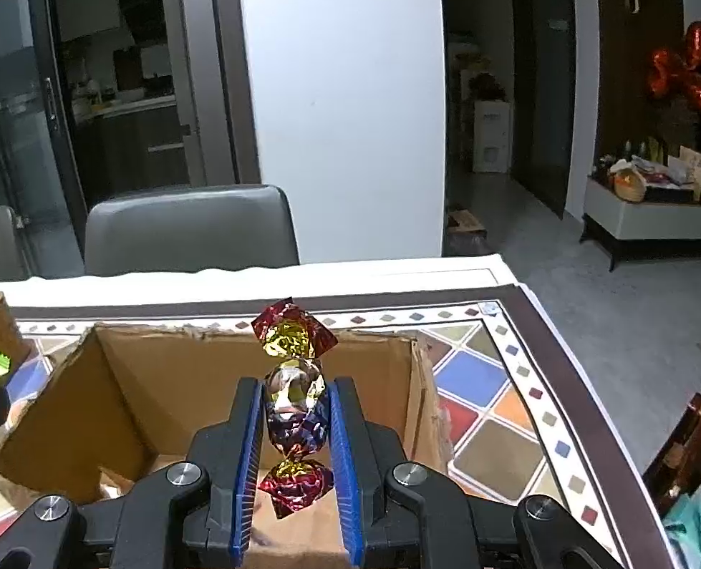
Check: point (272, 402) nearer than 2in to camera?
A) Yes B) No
B)
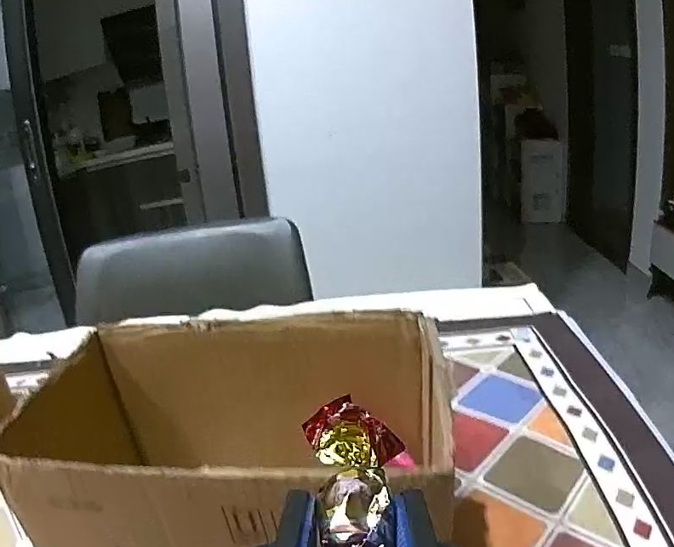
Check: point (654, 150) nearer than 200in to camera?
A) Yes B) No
A)
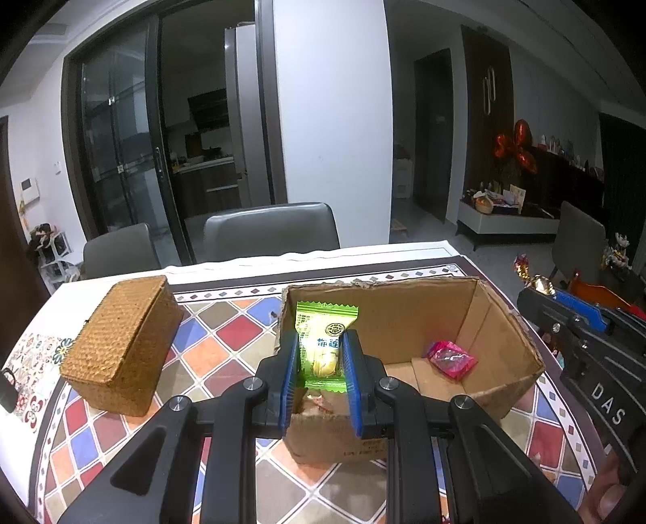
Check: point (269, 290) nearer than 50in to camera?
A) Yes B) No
A)
